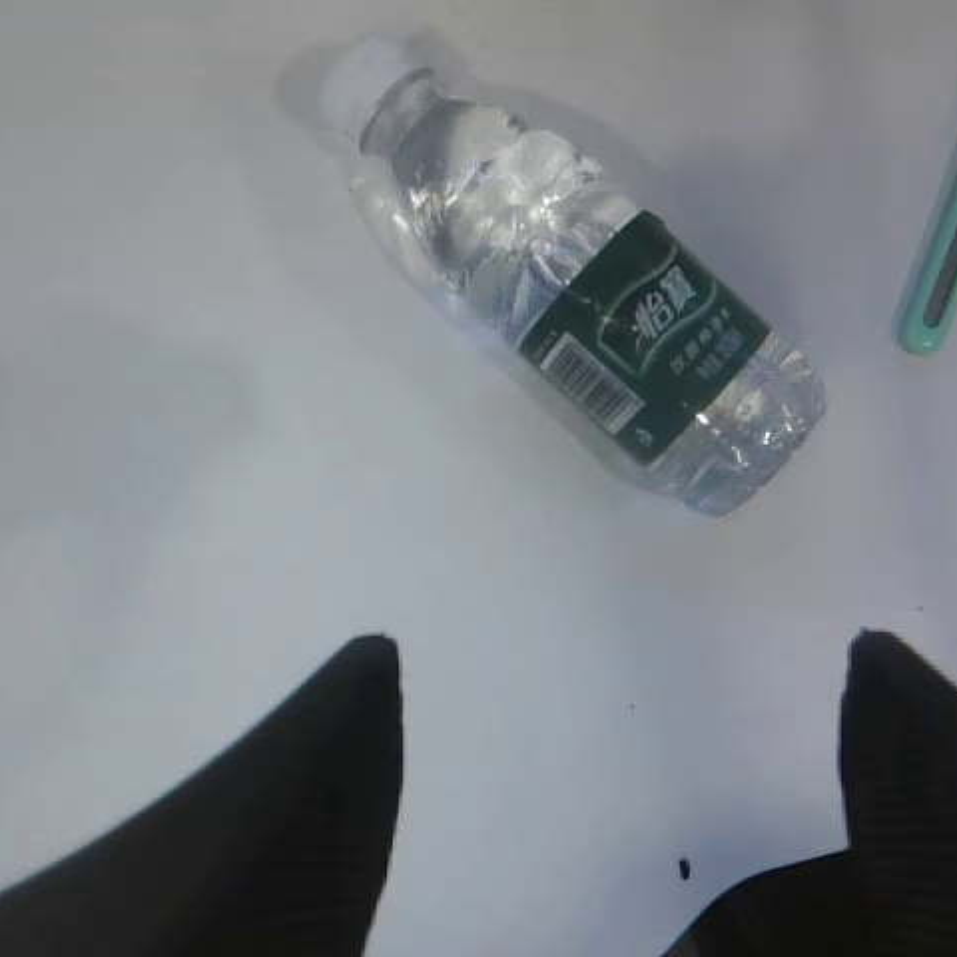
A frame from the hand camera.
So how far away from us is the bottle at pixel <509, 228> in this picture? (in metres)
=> The depth is 0.287 metres.
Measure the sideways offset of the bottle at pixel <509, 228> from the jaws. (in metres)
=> I'd say 0.031 metres left.
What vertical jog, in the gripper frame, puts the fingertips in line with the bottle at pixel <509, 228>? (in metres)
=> Moving 0.029 metres up aligns it.
